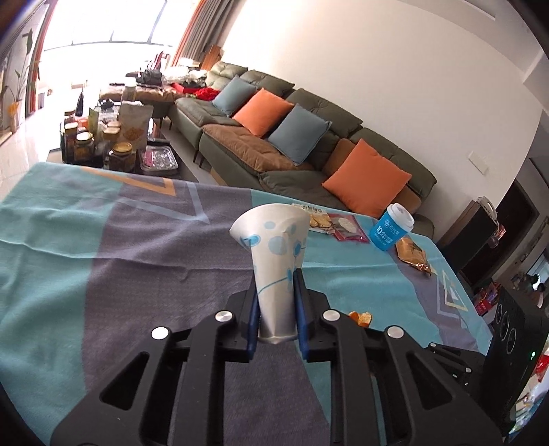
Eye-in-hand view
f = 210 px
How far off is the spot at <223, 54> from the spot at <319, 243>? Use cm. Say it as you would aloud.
Three hundred fifty-seven centimetres
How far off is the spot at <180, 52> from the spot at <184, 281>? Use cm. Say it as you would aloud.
Three hundred sixty-four centimetres
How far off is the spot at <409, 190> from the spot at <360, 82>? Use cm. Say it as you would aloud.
One hundred three centimetres
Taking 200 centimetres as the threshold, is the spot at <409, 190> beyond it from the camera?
Nope
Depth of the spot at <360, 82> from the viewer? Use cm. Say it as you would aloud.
One hundred forty centimetres
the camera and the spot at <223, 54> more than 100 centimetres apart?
Yep
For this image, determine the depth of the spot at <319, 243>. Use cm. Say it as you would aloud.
Twenty-six centimetres
